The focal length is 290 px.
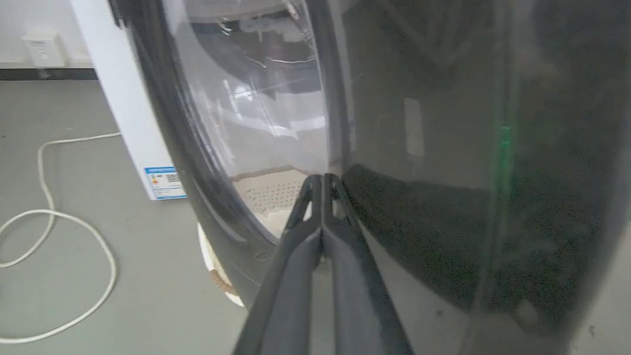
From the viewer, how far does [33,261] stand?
58.1cm

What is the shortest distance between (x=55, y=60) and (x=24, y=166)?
1.340 ft

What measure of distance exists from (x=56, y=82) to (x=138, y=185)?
0.587 meters

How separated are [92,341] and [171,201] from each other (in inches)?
12.05

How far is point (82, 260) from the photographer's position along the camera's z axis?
596 mm

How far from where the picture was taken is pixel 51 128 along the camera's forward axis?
810 millimetres

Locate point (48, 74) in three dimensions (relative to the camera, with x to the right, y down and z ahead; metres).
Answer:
(-0.894, -0.344, 0.940)

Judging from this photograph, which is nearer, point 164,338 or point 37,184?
point 164,338

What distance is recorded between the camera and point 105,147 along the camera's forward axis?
79.2 centimetres

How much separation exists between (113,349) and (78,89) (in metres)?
0.842

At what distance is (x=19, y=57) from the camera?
2.890ft

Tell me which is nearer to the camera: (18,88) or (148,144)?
(148,144)

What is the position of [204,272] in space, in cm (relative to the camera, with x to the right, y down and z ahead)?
(-23.3, 19.8, 61.7)

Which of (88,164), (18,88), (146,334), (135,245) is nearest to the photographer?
(146,334)

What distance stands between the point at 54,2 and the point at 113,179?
56.8 cm

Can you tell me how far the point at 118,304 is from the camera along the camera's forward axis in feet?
1.827

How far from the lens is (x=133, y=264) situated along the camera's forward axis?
1.987 feet

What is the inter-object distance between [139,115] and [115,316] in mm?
374

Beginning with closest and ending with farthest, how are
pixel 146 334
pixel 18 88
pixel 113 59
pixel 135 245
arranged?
pixel 113 59 < pixel 146 334 < pixel 135 245 < pixel 18 88

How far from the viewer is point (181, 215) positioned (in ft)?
2.274

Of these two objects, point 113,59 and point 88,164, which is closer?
point 113,59

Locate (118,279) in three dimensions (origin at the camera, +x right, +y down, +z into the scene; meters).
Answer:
(-0.392, 0.203, 0.585)

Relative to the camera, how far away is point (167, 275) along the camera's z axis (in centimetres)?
60.4
